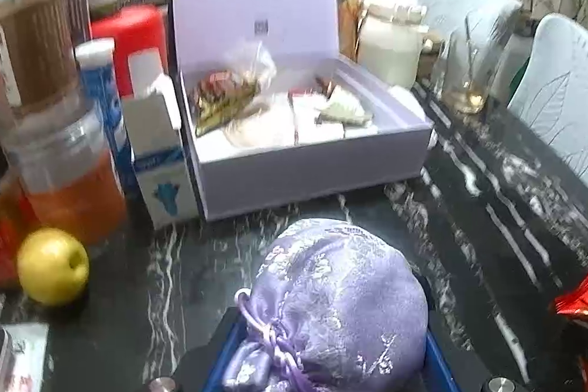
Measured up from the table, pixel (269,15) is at 112 millimeters.
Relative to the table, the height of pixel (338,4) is 125 millimeters.
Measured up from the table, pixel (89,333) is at 0 millimeters.
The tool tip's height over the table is 93 millimeters.
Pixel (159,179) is 46 millimeters above the table.
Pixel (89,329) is 0 millimeters above the table.
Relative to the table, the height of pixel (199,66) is 57 millimeters.
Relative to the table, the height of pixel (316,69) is 35 millimeters.
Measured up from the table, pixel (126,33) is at 137 millimeters.
